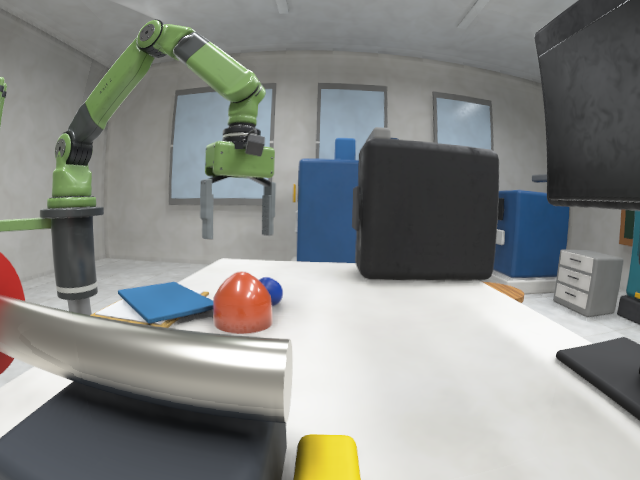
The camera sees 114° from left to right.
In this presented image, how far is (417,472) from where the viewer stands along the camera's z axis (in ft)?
0.644

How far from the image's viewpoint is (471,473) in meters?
0.185

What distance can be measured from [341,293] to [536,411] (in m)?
0.504

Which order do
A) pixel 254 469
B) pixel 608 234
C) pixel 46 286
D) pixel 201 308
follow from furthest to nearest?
1. pixel 608 234
2. pixel 46 286
3. pixel 201 308
4. pixel 254 469

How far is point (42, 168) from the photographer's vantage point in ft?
10.025

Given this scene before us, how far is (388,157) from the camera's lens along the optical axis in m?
0.787

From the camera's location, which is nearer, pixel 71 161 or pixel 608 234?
pixel 71 161

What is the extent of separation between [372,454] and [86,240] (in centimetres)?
72.1

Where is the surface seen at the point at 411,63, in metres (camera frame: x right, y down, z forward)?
(1.397, -2.694, 4.246)

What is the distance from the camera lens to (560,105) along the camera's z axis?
405 millimetres

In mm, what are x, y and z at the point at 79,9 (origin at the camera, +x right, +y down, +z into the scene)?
(-2830, -2712, 2302)

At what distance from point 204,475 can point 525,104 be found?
19.417 feet

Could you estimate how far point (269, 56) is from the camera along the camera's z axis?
14.017 ft

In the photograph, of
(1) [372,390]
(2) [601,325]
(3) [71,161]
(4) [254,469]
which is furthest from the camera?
(2) [601,325]

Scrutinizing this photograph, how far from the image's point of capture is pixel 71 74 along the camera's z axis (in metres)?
3.248

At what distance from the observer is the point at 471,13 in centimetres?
274.9

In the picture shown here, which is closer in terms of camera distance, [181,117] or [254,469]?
[254,469]

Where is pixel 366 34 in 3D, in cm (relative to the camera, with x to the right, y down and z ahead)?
(62.7, -277.3, 368.1)

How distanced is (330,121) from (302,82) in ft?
2.550

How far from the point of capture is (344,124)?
4262mm

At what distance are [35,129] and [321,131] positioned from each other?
3981 mm

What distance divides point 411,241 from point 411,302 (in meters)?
0.209

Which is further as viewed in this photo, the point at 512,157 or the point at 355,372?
the point at 512,157
